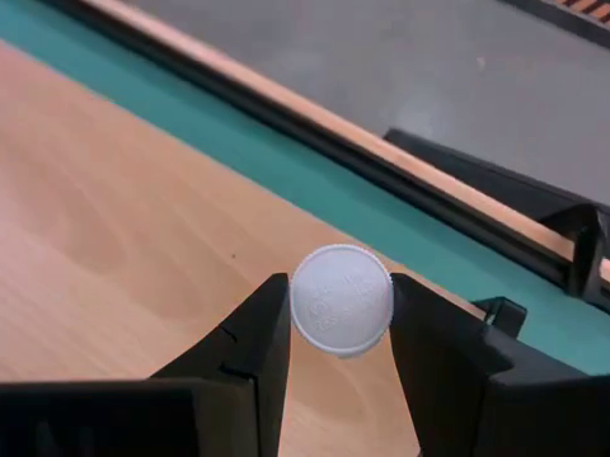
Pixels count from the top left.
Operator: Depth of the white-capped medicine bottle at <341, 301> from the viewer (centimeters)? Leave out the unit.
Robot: 9.8
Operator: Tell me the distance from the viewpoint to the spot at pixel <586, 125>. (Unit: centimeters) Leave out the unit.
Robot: 122.4
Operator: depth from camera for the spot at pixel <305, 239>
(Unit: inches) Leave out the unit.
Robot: 8.1
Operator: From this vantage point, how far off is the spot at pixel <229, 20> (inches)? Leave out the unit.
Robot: 52.6
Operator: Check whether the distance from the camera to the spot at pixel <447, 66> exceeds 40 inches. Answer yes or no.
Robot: Yes.
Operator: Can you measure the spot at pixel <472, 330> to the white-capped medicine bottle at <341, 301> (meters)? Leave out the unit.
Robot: 0.033
